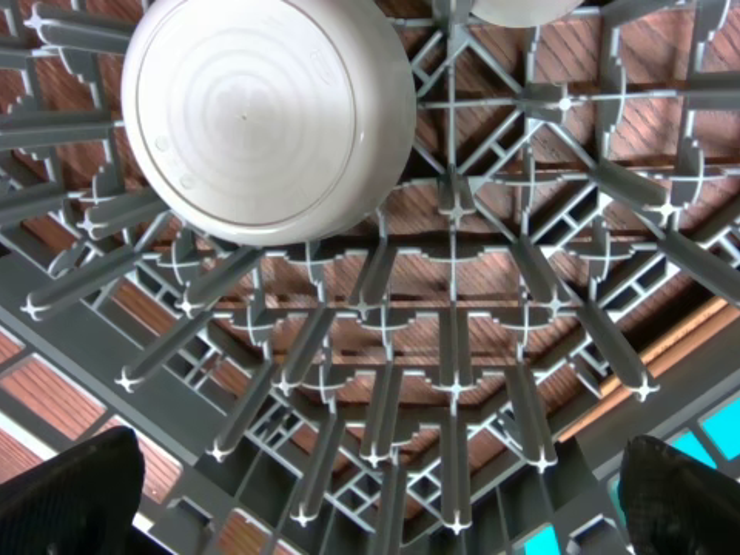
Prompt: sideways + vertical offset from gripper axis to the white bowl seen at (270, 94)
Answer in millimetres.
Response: To line the gripper up with the white bowl seen at (270, 94) in its own frame, it should move 39 millimetres left and 53 millimetres up.

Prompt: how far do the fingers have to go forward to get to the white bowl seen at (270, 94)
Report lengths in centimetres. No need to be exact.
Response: The white bowl seen at (270, 94) is 11 centimetres ahead.

